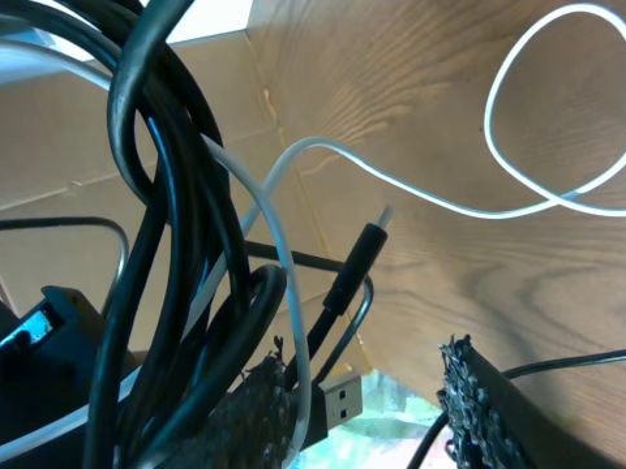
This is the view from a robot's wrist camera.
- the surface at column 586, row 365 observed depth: 34.4 cm
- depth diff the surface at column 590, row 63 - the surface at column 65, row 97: -57.3 cm
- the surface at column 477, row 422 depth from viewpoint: 6.4 cm
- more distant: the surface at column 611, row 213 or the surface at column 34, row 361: the surface at column 611, row 213
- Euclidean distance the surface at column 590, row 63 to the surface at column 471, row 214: 18.2 cm
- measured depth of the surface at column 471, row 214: 40.8 cm
